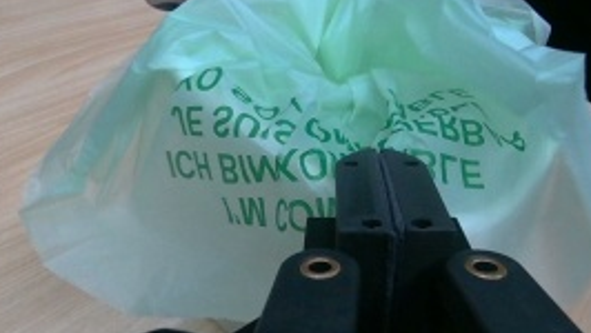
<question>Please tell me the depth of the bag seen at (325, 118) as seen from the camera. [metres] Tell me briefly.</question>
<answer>Roughly 0.134 m.</answer>
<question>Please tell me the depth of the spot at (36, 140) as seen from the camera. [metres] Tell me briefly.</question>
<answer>Roughly 0.327 m.</answer>
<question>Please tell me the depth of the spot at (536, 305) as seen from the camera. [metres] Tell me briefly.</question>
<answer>Roughly 0.063 m.</answer>
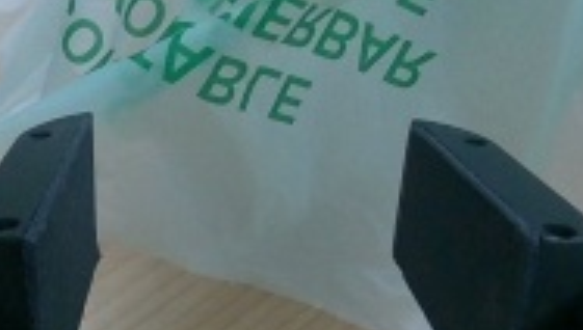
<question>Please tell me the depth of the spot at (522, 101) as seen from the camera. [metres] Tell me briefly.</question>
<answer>Roughly 0.165 m.</answer>
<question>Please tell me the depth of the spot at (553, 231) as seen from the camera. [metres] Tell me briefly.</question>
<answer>Roughly 0.083 m.</answer>
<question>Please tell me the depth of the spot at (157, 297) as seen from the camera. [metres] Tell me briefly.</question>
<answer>Roughly 0.203 m.</answer>
